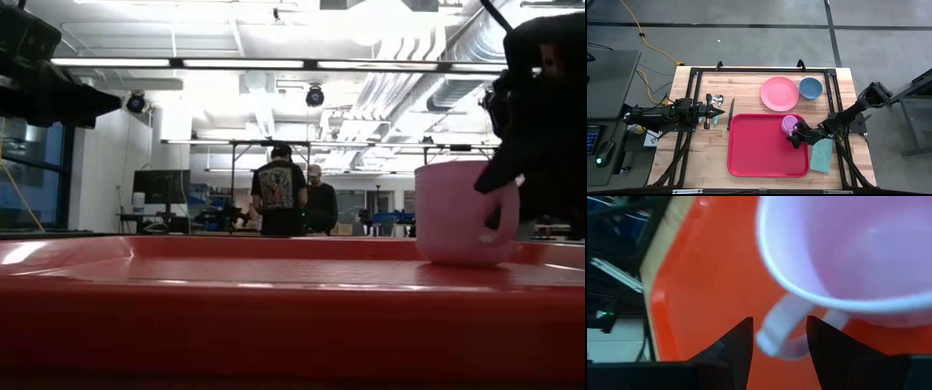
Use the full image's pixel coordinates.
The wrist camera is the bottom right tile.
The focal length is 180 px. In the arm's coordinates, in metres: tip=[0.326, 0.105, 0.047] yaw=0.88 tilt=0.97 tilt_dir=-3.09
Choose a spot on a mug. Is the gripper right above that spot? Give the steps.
Mug: pixel (845, 250)
Where the gripper would land: (819, 328)
Offset right in the picture ≈ 0.030 m
Offset up in the picture ≈ 0.061 m
Picture right, in the arm's axes = (cos(yaw), sin(yaw)) = (cos(0.88), sin(0.88)) = (0.637, 0.771)
Picture up, in the arm's axes = (-sin(yaw), cos(yaw)) = (-0.771, 0.637)
Move = offset right × picture right + offset up × picture up = 0.030 × (0.637, 0.771) + 0.061 × (-0.771, 0.637) = (-0.028, 0.062) m
Goal = tip + move = (0.326, 0.105) + (-0.028, 0.062) = (0.298, 0.167) m
Length of the move = √((-0.028)² + 0.062²) = 0.068 m
Lined up (within 0.02 m)? 0.068 ≥ 0.02, so no
